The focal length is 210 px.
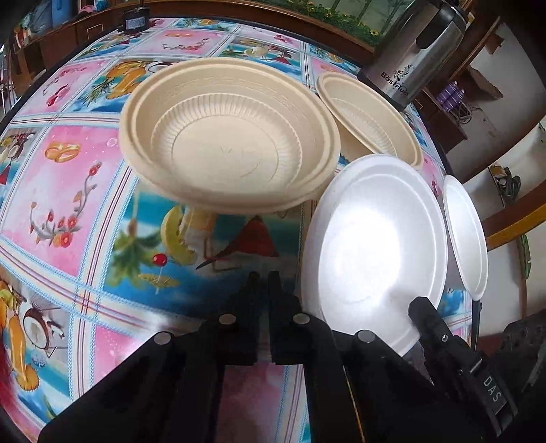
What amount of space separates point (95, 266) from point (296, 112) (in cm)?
18.6

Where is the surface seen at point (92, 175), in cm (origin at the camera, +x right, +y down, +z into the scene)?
(-13.0, -3.7, 12.0)

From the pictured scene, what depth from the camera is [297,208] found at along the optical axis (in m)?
0.156

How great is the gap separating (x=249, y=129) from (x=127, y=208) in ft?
0.392

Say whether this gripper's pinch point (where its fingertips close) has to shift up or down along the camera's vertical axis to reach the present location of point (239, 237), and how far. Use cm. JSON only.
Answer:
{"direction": "up", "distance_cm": 2.6}

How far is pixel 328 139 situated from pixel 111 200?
157 millimetres

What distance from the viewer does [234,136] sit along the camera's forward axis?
165mm

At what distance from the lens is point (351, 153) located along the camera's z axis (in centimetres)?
17.3

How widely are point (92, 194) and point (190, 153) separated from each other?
0.083 metres

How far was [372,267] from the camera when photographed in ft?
0.436

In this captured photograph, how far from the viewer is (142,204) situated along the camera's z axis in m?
0.124

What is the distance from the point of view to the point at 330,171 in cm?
11.8

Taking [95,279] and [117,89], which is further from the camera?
[117,89]

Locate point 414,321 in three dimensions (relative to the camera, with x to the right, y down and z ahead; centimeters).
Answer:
(10.4, 6.7, 10.4)

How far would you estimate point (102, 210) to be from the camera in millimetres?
114

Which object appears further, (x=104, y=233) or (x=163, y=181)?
(x=104, y=233)

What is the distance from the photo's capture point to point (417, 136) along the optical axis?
30.2 cm

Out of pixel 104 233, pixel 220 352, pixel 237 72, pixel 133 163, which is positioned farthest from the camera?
pixel 237 72

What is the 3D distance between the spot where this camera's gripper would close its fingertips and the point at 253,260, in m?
0.013

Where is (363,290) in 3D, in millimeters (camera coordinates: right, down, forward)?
(69, 46, 127)

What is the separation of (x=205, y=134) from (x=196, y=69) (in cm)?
5.8

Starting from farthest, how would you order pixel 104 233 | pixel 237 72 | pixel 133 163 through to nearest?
1. pixel 237 72
2. pixel 104 233
3. pixel 133 163

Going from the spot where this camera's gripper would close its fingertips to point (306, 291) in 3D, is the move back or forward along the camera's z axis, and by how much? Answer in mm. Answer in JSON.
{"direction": "back", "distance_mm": 39}

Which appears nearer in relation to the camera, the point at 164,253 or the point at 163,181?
the point at 163,181

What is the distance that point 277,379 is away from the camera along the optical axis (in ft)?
0.346

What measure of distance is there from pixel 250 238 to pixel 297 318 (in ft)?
0.234

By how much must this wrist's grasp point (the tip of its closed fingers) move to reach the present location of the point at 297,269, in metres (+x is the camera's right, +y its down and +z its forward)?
(0.024, -0.004, 0.007)
